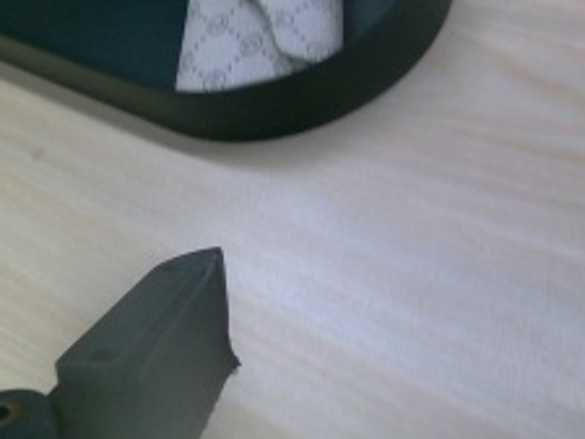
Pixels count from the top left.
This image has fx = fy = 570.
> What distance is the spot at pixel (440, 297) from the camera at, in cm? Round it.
Approximately 16 centimetres.
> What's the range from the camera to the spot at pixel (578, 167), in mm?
Approximately 167 millimetres.
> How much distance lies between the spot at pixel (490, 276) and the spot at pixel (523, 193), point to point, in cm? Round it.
Approximately 3 centimetres.
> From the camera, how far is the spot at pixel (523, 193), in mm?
Approximately 169 millimetres.
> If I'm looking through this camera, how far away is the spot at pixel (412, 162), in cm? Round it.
Approximately 19 centimetres.
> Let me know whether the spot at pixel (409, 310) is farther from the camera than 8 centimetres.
Yes.
